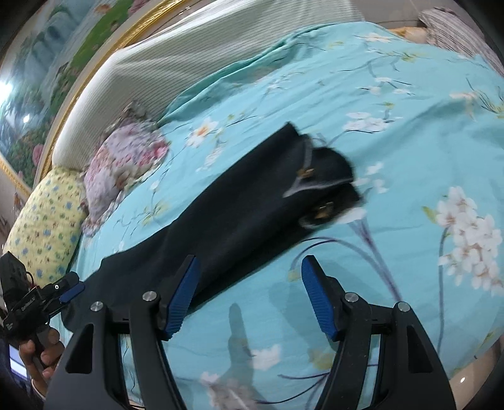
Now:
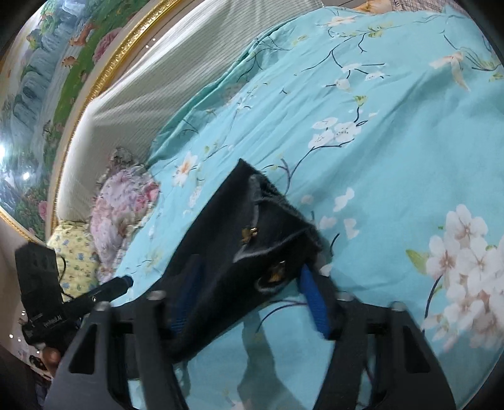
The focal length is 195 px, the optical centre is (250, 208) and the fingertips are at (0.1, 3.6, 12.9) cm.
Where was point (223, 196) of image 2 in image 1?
[267, 149]
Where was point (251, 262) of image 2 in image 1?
[306, 196]
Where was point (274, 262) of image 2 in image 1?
[320, 202]
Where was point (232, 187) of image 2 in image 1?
[277, 143]
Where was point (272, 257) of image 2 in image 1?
[324, 193]
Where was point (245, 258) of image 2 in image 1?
[302, 191]
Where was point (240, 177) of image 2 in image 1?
[286, 136]
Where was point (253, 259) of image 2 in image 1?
[309, 192]
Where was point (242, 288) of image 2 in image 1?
[287, 224]
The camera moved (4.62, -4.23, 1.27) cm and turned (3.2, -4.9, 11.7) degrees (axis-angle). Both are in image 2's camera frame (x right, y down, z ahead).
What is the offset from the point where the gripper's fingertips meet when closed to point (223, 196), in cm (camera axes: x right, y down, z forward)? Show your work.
In image 1: (267, 149)
Lens distortion: small
Without the rotation = (267, 149) rotated by (-3.2, 4.9, -11.7) degrees = (272, 156)
Parallax in x = 272 − 223 = 49 px
Pixels from centre = 272 − 250 = 22 px
Depth = (focal length × move right − pixels from centre × move ahead) / parallax = (195 × 4.62 − 22 × 1.27) / 49 = (900.9 − 27.94) / 49 = 872.96 / 49 = 17.8 cm
Right of the camera = (x − centre x) × depth / focal length = (223 − 250) × 17.8 / 195 = -2.5 cm
Down from the camera = (y − centre y) × depth / focal length = (196 − 208) × 17.8 / 195 = -1.1 cm
From the fingertips = (right, down, depth) − fingertips = (-2.5, -1.1, 17.8) − (0.1, 3.6, 12.9) = (-2.6, -4.7, 4.9) cm
If I closed now, would that point be between the fingertips? no
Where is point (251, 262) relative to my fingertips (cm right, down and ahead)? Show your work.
In image 1: (306, 196)
Lens distortion: small
Without the rotation = (306, 196) rotated by (-3.2, 4.9, -11.7) degrees = (322, 194)
Parallax in x = 322 − 251 = 71 px
Pixels from centre = 322 − 250 = 72 px
Depth = (focal length × move right − pixels from centre × move ahead) / parallax = (195 × 4.62 − 72 × 1.27) / 71 = (900.9 − 91.44) / 71 = 809.46 / 71 = 11.4 cm
Right of the camera = (x − centre x) × depth / focal length = (251 − 250) × 11.4 / 195 = 0.1 cm
Down from the camera = (y − centre y) × depth / focal length = (262 − 208) × 11.4 / 195 = 3.2 cm
From the fingertips = (right, down, depth) − fingertips = (0.1, 3.2, 11.4) − (0.1, 3.6, 12.9) = (0.0, -0.4, -1.5) cm
If I closed now, would that point be between the fingertips? yes
